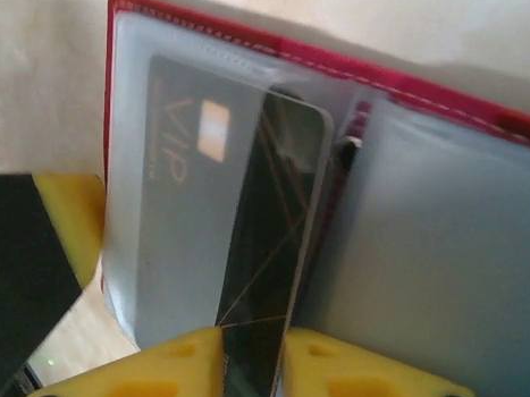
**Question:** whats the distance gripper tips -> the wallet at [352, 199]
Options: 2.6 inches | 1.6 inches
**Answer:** 1.6 inches

